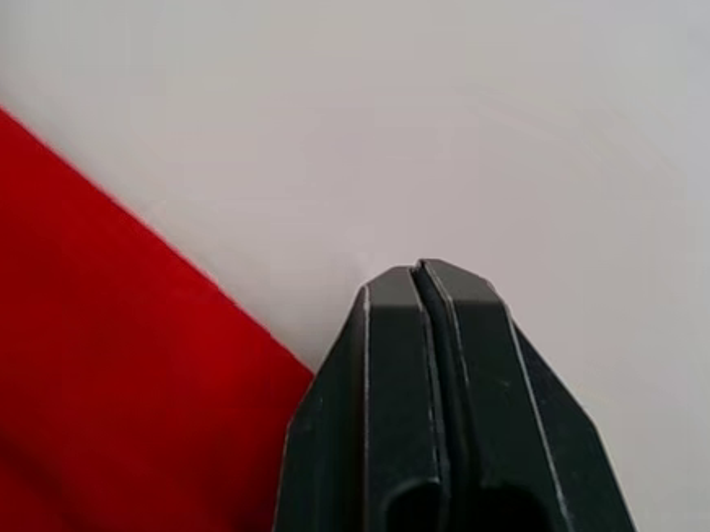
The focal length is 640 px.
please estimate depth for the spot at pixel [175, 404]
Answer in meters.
The depth is 0.089 meters.
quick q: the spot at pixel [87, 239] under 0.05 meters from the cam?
No.
